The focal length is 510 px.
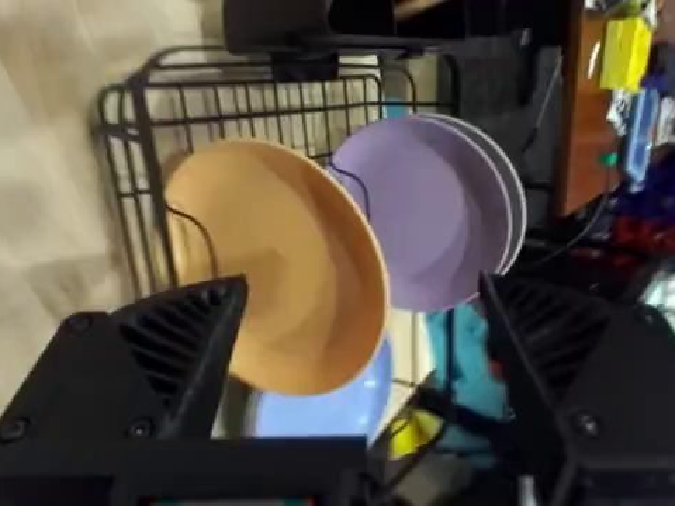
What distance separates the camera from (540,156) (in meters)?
2.961

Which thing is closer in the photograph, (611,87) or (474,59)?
(611,87)

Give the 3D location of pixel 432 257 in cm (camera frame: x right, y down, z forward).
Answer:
(8.6, 0.4, 46.2)

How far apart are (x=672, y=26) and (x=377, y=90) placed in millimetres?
2030

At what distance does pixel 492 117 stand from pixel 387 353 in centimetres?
260.6

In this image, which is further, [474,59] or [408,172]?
[474,59]

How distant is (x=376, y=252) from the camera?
0.297 meters

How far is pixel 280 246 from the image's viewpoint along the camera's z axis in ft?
1.112

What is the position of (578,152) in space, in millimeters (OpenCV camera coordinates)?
(646, -270, 1348)

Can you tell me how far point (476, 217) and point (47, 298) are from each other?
0.321 metres

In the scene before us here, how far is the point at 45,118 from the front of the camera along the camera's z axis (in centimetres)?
30.4

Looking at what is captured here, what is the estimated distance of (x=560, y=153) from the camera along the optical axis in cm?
132.2

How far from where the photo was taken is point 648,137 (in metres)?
1.735

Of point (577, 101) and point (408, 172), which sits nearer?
point (408, 172)

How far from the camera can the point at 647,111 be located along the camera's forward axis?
1.713 meters

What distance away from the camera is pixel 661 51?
6.045 ft

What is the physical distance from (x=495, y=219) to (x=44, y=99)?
327 mm

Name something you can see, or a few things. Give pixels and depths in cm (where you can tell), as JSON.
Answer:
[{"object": "orange plate", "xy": [277, 260], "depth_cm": 34.4}, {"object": "rack", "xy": [134, 155]}]
